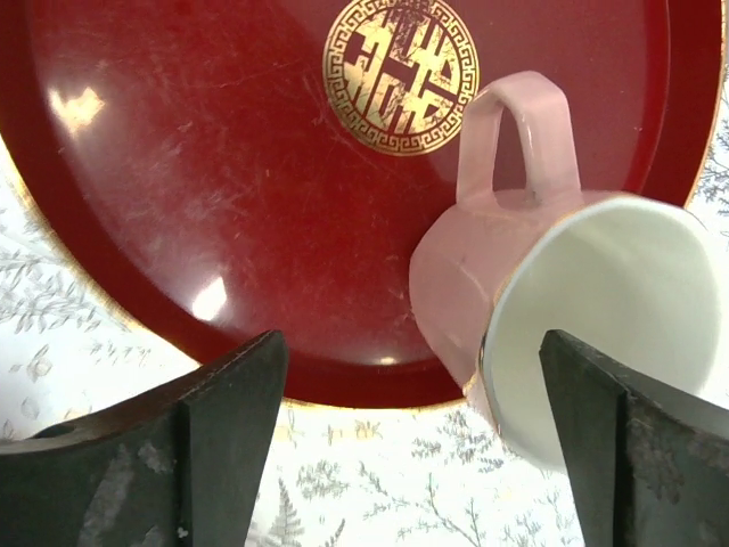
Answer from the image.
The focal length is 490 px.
In the photo, does the red plate near x=228, y=130 need to be moved right or left to come in line with the stationary gripper?
Answer: Right.
In which horizontal direction in the image should the gripper be moved to line up with the pale pink mug near x=644, y=279?
Answer: Right.
Will the fingertips go beyond the red plate near x=228, y=130 if the gripper is pushed forward 5 cm? Write 1 for yes and 0 for no.
Answer: 0
